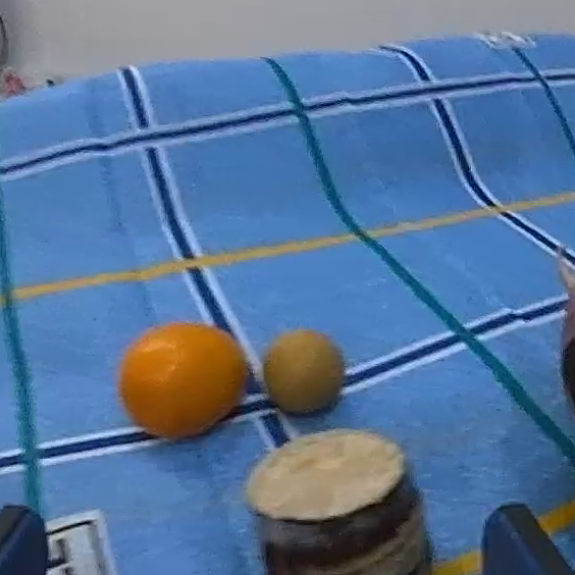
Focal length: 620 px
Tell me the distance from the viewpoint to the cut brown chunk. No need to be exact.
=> About 124 millimetres
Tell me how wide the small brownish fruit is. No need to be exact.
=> About 26 millimetres
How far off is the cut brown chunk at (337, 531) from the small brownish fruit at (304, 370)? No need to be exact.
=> About 73 millimetres
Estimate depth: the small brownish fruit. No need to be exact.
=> About 190 millimetres
